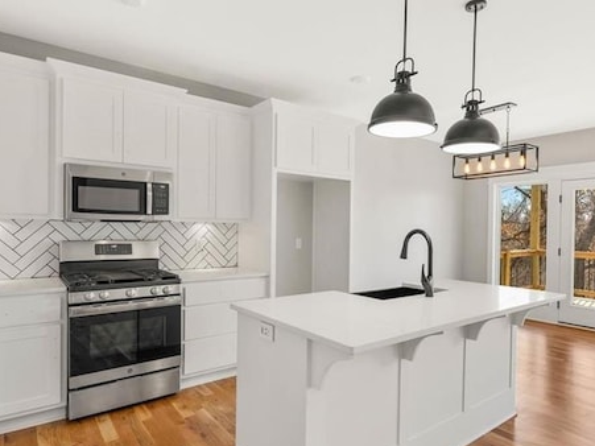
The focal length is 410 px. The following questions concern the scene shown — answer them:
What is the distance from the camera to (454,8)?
255cm

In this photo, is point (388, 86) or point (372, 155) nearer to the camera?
point (388, 86)

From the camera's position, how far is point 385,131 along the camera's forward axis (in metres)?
2.27

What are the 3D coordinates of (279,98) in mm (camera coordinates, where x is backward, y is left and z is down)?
(-4344, 190, -1320)

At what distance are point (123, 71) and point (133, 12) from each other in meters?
0.96

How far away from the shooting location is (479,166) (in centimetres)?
394

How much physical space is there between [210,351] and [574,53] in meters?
3.81

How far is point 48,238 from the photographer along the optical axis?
10.8 ft

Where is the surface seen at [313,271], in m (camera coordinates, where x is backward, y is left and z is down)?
(-5.02, -0.20, 0.60)

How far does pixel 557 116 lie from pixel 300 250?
3.51m

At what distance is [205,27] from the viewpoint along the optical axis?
9.46 ft

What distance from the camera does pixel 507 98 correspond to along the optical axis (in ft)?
13.7

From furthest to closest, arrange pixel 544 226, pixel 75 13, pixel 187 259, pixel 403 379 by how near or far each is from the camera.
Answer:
pixel 544 226 > pixel 187 259 > pixel 75 13 > pixel 403 379

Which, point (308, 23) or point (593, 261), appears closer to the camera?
point (308, 23)

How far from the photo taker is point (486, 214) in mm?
6384

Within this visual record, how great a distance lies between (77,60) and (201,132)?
1094 millimetres

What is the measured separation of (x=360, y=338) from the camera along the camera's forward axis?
63.9 inches

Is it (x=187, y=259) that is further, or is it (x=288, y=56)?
(x=187, y=259)

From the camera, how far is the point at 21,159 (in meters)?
2.94

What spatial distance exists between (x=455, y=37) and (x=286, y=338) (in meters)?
2.46

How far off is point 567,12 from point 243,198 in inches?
113

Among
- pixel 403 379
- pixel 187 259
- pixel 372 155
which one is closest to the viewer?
pixel 403 379

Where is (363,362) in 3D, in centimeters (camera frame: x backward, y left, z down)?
(-201, -33, 69)
